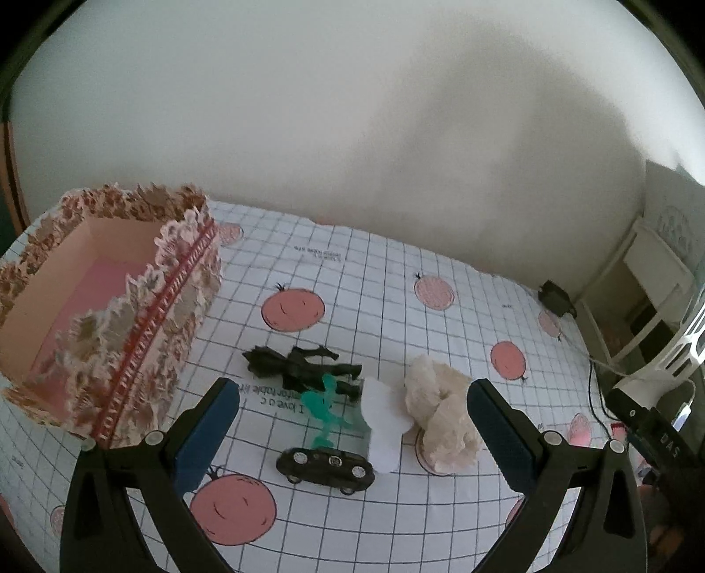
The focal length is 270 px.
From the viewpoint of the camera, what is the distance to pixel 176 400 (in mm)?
196

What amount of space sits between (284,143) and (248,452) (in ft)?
1.468

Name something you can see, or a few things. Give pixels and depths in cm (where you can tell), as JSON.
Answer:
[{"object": "white card", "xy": [382, 423], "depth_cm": 21.2}, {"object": "black toy car", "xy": [325, 470], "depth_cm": 16.9}, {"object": "floral box", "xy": [119, 353]}, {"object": "cream crumpled tissue", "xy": [443, 414], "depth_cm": 20.0}]

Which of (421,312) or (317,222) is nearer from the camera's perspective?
(421,312)

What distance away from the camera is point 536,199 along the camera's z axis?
0.398 metres

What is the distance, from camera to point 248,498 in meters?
0.161

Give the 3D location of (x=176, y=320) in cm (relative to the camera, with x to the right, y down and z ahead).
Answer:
(-14.5, 1.4, 19.0)

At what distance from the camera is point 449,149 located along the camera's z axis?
37.2 cm

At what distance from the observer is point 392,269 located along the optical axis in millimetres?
390

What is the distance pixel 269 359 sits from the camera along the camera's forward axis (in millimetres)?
223

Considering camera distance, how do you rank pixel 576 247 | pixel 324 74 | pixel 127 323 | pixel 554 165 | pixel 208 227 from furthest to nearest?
pixel 576 247 > pixel 554 165 > pixel 324 74 > pixel 208 227 > pixel 127 323

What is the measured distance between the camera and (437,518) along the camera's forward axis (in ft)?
0.579

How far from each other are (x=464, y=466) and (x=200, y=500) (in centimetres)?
21.8

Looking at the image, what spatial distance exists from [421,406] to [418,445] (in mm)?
49

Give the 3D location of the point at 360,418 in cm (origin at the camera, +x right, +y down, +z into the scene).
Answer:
(0.8, 9.8, 21.5)

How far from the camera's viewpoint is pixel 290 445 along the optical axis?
202 mm

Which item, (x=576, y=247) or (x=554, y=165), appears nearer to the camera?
(x=554, y=165)

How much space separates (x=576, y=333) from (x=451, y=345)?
1.163ft
